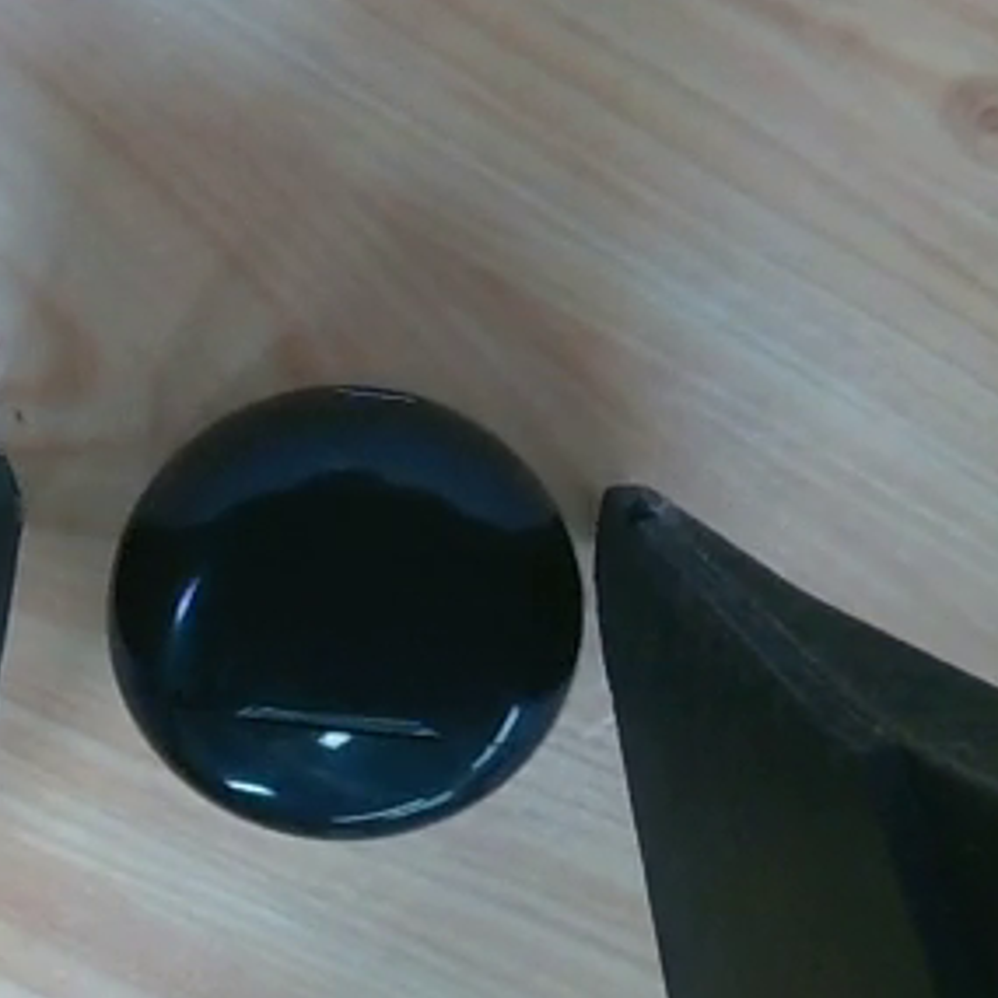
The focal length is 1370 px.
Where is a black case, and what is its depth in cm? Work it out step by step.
Position in the image: (344, 611)
Edges: (110, 612), (579, 612)
Span in pixels = 579 - 110 = 469 px
Actual span ≈ 4.8 cm
Depth = focal length * actual span / span in pixels = 1370 * 4.8 / 469 = 14.0 cm
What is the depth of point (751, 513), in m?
0.15
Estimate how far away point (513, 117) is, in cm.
14.1
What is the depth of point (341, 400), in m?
0.14
